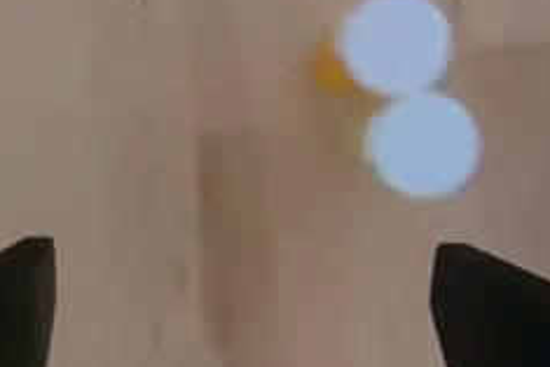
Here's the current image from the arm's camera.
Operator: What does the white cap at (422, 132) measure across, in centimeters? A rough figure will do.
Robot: 3 centimetres
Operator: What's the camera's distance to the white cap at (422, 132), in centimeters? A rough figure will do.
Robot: 19 centimetres
